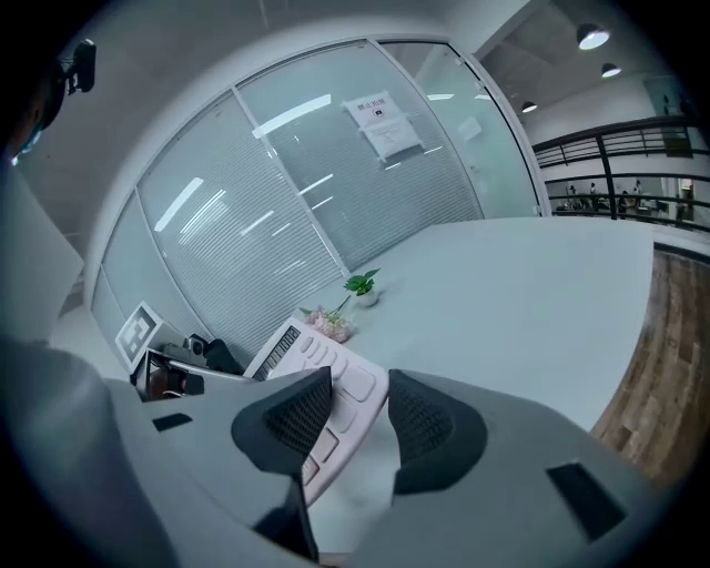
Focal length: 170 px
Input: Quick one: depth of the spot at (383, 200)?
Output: I'd say 95.9 cm.
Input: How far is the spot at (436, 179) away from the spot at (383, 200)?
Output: approx 42.3 cm
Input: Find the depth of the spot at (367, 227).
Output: It's roughly 99.1 cm from the lens.
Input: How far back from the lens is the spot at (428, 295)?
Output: 36.4 cm from the camera.
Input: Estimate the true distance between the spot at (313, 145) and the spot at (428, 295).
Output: Approximately 107.4 cm.
